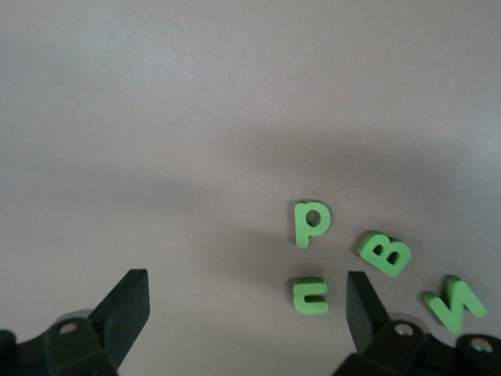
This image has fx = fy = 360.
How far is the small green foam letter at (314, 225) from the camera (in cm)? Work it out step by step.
Real span ≈ 2.3 cm
Edges: (295, 225), (329, 225)
Span in the image = 329 - 295 = 34 px
Depth = focal length · real span / span in the image = 360 · 2.3 / 34 = 24.4 cm
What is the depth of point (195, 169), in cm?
25.1
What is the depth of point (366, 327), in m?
0.120
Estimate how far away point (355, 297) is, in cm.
13.6
